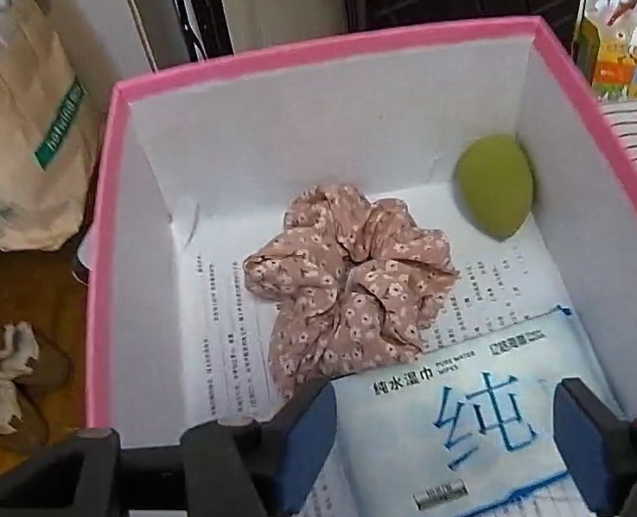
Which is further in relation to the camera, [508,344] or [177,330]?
[177,330]

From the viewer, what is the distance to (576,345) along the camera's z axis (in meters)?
0.277

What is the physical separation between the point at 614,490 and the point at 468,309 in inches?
8.51

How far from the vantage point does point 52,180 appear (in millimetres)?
980

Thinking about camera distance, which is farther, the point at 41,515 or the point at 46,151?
the point at 46,151

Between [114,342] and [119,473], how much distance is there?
0.440ft

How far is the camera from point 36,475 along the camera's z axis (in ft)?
0.283

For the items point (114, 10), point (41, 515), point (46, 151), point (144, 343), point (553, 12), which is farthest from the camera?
point (114, 10)

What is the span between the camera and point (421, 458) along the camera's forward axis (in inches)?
10.31

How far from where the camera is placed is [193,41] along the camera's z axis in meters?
1.332

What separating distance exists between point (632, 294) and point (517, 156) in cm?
11.2

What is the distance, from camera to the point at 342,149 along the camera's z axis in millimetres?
329

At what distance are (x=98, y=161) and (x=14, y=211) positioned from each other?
0.825 feet

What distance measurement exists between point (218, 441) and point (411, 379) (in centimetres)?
18.5

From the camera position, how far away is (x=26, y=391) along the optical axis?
1.057 m

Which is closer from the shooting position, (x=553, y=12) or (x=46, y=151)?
(x=553, y=12)

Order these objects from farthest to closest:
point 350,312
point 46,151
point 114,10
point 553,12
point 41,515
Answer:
point 114,10, point 46,151, point 553,12, point 350,312, point 41,515

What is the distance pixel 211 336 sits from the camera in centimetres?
32.2

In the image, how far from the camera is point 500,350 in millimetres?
283

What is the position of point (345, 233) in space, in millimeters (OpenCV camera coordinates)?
(13, -12, 310)

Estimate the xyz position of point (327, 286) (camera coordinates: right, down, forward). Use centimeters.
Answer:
(0.4, 1.2, 28.9)

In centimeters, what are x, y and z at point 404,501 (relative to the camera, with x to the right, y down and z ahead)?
(3.3, 10.1, 25.4)

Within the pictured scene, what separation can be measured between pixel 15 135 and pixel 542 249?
841 millimetres
